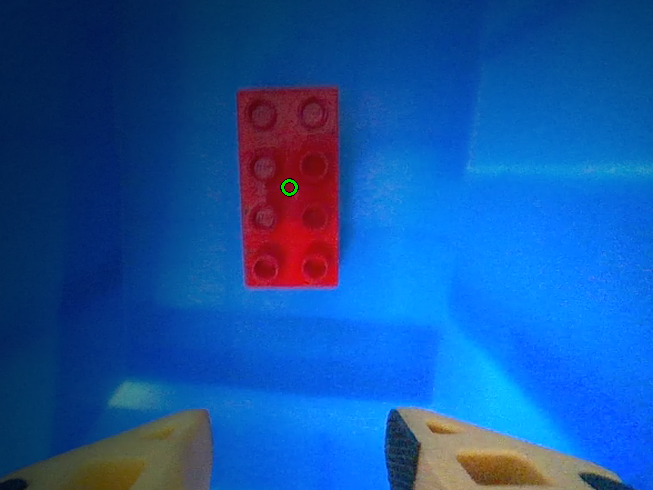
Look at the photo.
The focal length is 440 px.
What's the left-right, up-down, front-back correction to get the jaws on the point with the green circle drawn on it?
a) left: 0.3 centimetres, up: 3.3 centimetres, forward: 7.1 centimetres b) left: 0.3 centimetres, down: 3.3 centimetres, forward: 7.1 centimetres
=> a
